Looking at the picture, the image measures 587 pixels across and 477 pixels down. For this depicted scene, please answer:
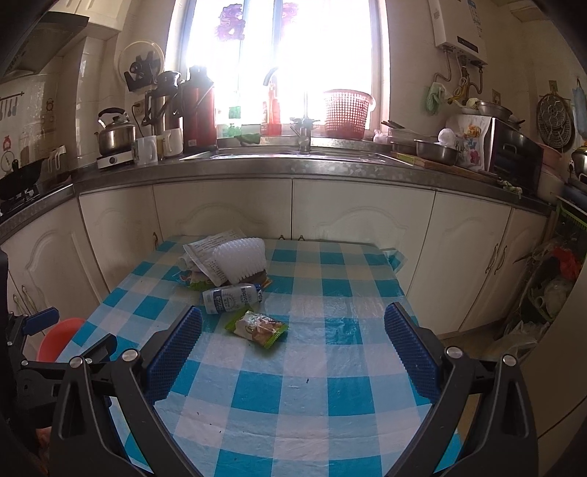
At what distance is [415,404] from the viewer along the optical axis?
195mm

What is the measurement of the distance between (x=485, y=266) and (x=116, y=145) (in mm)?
1605

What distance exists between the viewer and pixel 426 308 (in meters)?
0.743

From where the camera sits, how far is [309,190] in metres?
0.552

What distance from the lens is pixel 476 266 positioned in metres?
0.652

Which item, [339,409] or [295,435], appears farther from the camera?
[339,409]

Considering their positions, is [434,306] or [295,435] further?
[434,306]

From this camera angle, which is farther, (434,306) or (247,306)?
(434,306)

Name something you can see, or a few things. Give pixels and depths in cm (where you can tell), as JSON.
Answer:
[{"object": "cluttered rack", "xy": [550, 286]}, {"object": "red bin", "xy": [55, 338]}, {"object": "snack wrapper", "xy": [259, 328], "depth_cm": 29.9}, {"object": "bottle", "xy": [231, 298], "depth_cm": 33.3}]

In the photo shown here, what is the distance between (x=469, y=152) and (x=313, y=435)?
1091mm

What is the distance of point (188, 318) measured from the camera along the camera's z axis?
0.094 metres

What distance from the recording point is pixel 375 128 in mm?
999

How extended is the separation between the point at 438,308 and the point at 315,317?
68.5 cm

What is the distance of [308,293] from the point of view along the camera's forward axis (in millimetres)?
408

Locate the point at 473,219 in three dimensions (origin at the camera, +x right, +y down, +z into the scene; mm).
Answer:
(584, -77, 567)

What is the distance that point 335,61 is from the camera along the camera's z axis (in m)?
0.880

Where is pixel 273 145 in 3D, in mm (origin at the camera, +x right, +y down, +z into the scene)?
(-101, -451, 970)

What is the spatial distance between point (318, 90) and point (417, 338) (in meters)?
1.206
